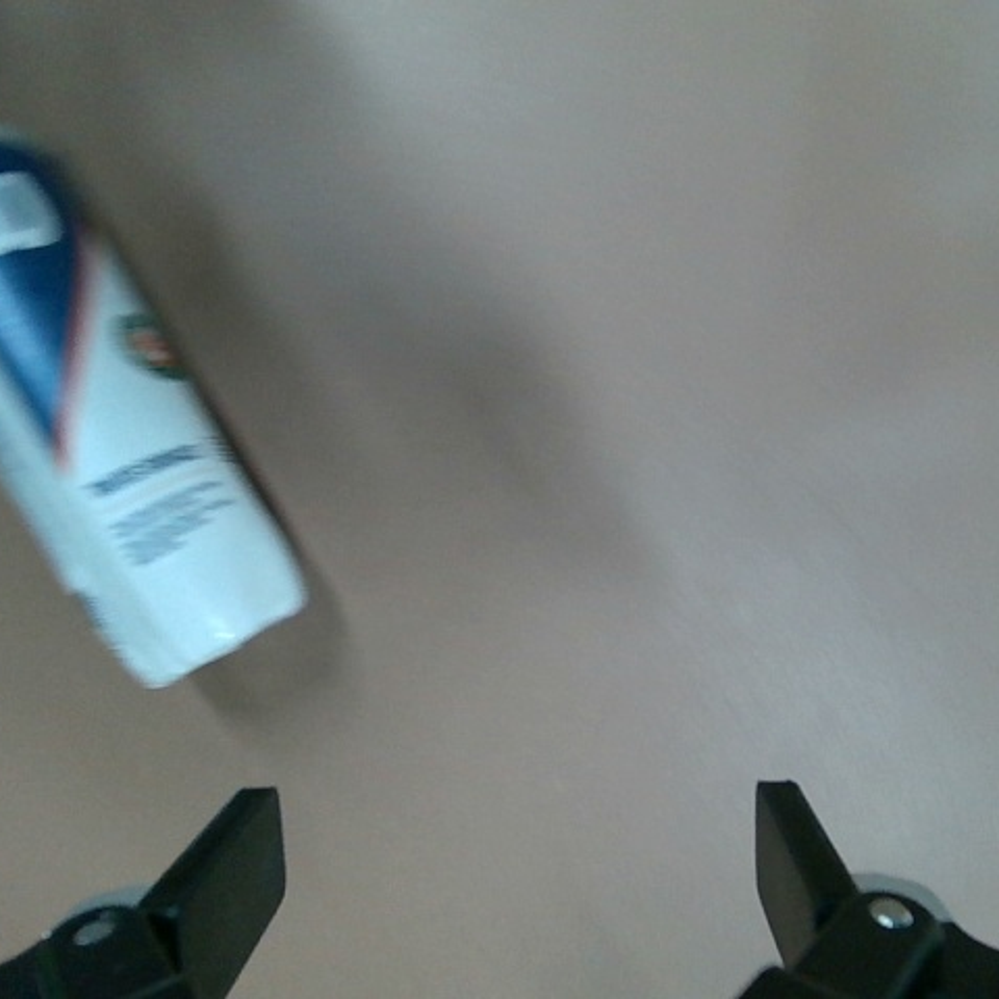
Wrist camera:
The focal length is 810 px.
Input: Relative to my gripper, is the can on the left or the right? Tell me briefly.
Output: Left for the can.
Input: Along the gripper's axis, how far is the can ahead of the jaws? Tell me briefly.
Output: 12.4 cm ahead.
